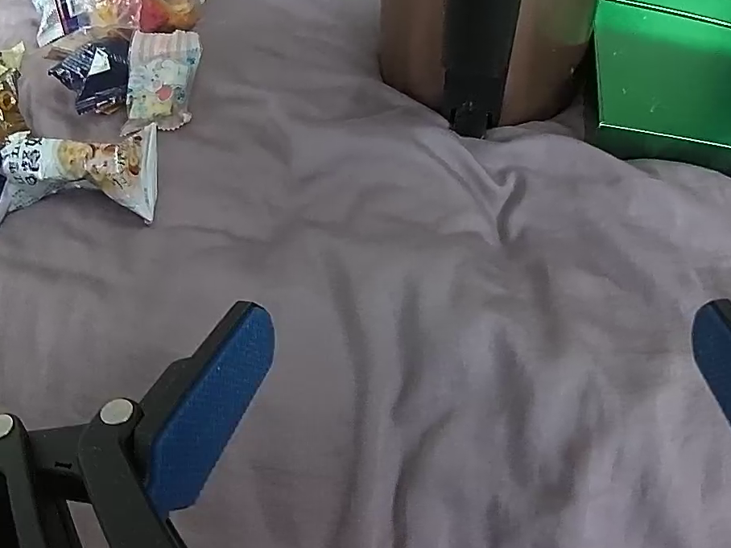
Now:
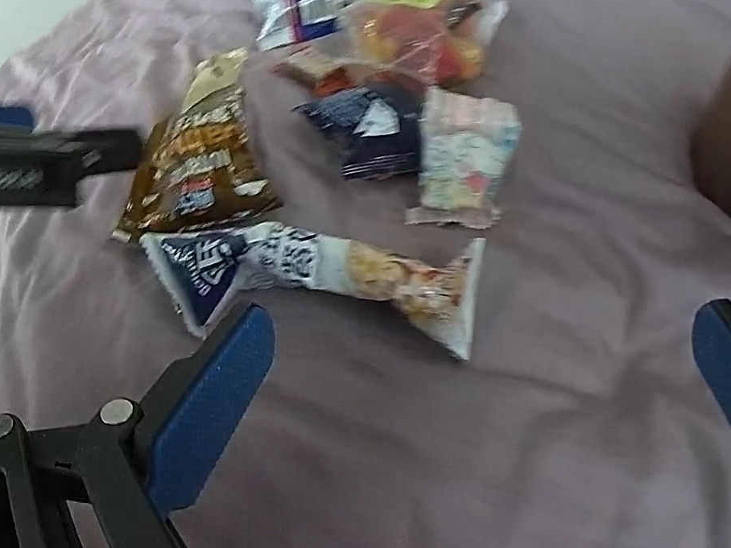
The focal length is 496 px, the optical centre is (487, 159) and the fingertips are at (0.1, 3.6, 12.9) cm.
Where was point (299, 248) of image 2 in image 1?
[31, 150]
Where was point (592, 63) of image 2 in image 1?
out of view
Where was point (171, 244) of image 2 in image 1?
out of view
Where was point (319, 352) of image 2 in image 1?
[54, 233]
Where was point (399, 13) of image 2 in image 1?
out of view
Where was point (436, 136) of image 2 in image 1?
[137, 66]
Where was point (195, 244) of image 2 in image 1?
out of view
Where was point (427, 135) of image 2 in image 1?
[131, 67]
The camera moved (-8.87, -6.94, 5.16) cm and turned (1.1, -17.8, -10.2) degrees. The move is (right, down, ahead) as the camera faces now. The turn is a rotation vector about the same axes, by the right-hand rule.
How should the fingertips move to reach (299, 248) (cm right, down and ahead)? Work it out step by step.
Same point in image 1: (31, 150)
Lens distortion: too large to triangulate
Estimated depth ~ 17.7 cm
Right of the camera ~ -7.1 cm
Down from the camera ~ 3.4 cm
Offset = (right, down, depth) - fingertips = (-7.1, 3.4, 17.7) - (0.1, 3.6, 12.9) = (-7.2, -0.2, 4.8) cm
Is that point where the fingertips would close? no
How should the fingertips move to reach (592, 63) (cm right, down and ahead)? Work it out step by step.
Same point in image 1: out of view, so can't triangulate
Estimated depth ~ 33.0 cm
Right of the camera ~ 7.1 cm
Down from the camera ~ -6.5 cm
Offset = (right, down, depth) - fingertips = (7.1, -6.5, 33.0) - (0.1, 3.6, 12.9) = (7.0, -10.1, 20.1) cm
Is that point where the fingertips would close? no
